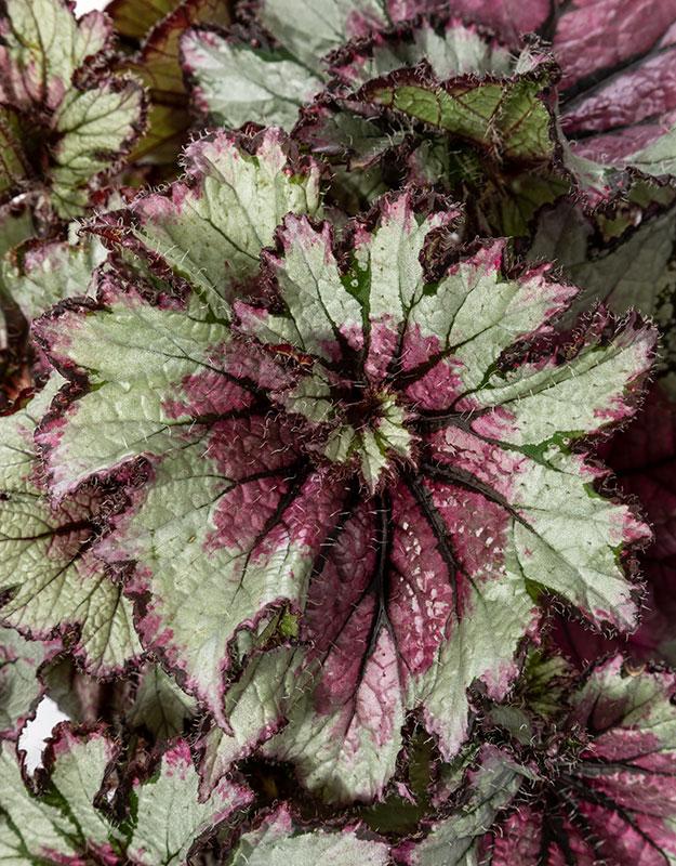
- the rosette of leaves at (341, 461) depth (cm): 35.1
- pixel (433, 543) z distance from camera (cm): 35.5
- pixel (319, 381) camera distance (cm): 35.2
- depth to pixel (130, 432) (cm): 33.4
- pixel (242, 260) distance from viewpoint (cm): 35.5
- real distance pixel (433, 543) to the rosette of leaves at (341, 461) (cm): 3.2
